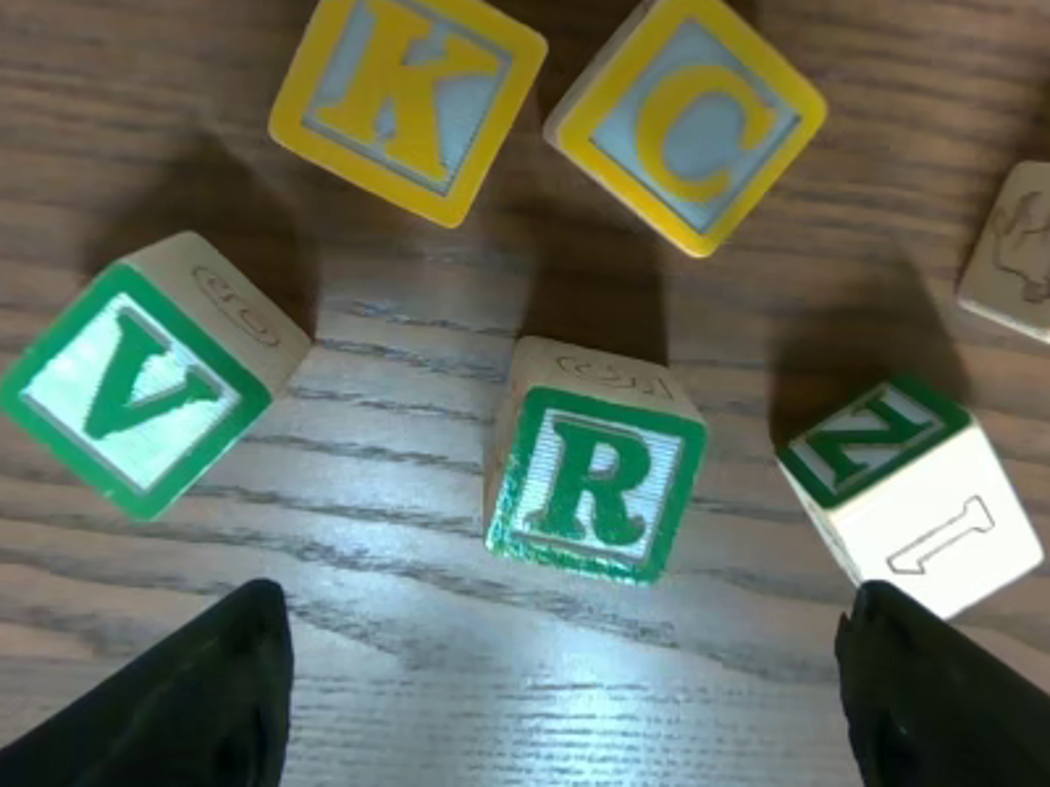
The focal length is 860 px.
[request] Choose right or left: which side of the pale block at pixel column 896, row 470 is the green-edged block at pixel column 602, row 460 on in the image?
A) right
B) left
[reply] B
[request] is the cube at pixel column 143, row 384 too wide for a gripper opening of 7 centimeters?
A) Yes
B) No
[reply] B
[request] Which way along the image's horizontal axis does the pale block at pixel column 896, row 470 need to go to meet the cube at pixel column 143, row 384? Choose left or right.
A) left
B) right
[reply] A
